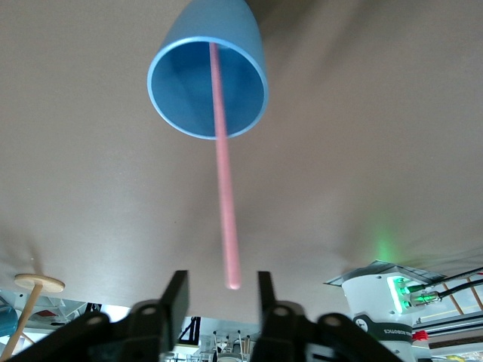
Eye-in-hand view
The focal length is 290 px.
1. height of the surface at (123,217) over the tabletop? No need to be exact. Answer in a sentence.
Measured up from the tabletop, the surface at (123,217) is at 0 mm.
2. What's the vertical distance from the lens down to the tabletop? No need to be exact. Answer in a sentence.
The lens's height over the tabletop is 262 mm.
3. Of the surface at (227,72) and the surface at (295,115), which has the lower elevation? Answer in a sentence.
Of the surface at (227,72) and the surface at (295,115), the surface at (295,115) is lower.
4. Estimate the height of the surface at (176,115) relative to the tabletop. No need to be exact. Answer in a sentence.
Measured up from the tabletop, the surface at (176,115) is at 96 mm.
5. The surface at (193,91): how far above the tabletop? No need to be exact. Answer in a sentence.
Measured up from the tabletop, the surface at (193,91) is at 64 mm.
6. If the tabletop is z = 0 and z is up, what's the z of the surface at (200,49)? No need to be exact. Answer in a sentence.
Relative to the tabletop, the height of the surface at (200,49) is 25 mm.
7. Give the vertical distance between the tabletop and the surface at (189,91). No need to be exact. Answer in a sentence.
Measured up from the tabletop, the surface at (189,91) is at 66 mm.
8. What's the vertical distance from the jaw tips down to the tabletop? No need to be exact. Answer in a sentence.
The tool tip's height over the tabletop is 212 mm.
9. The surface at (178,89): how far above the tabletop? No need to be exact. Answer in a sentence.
Measured up from the tabletop, the surface at (178,89) is at 74 mm.
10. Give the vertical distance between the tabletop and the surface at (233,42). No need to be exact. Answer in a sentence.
Relative to the tabletop, the height of the surface at (233,42) is 98 mm.
